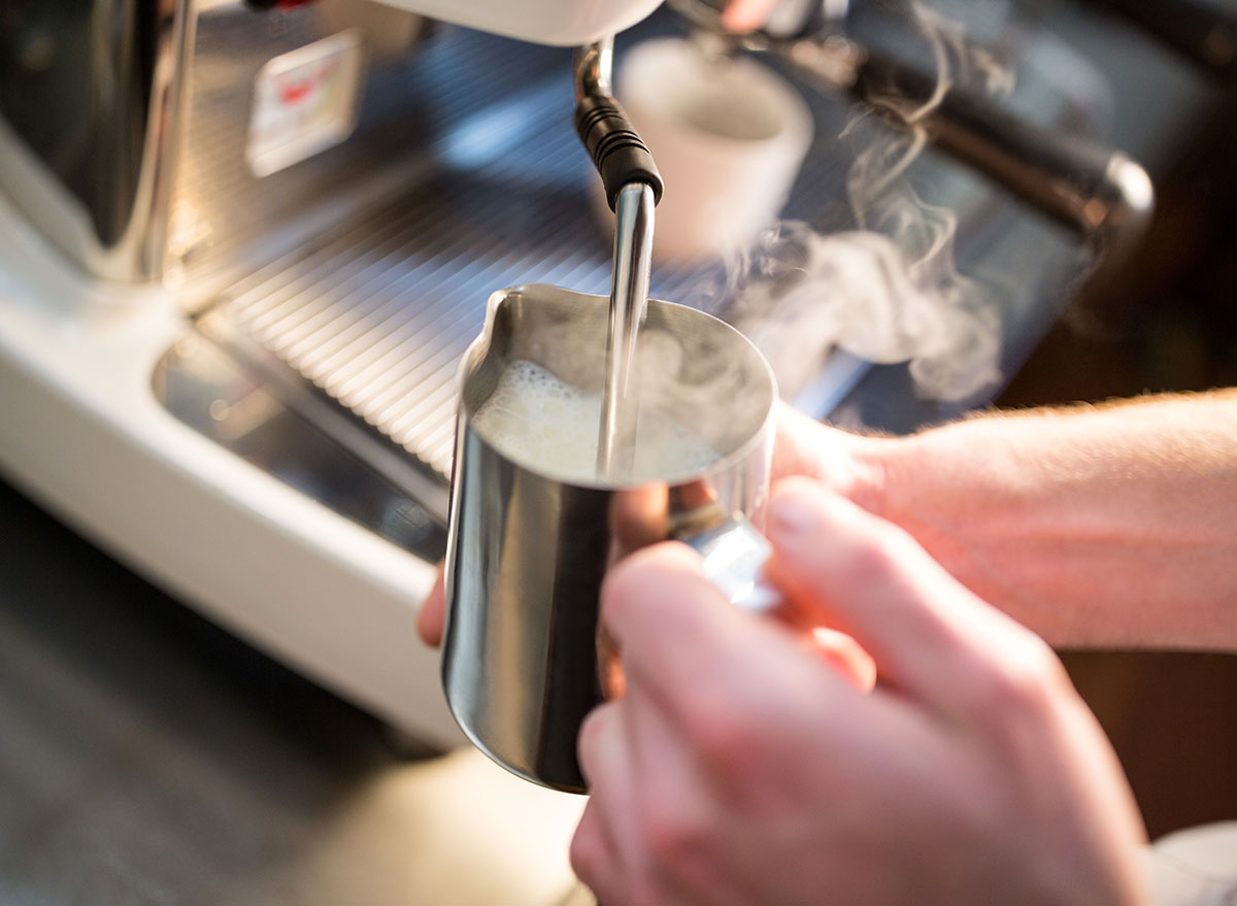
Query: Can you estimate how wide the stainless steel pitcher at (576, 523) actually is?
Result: 7.7 cm
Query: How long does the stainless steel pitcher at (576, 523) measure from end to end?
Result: Maybe 11.9 cm.
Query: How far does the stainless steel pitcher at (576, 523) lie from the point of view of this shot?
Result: Looks like 38.3 cm.
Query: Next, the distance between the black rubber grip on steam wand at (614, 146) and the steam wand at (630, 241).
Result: Roughly 3.1 cm in a straight line.
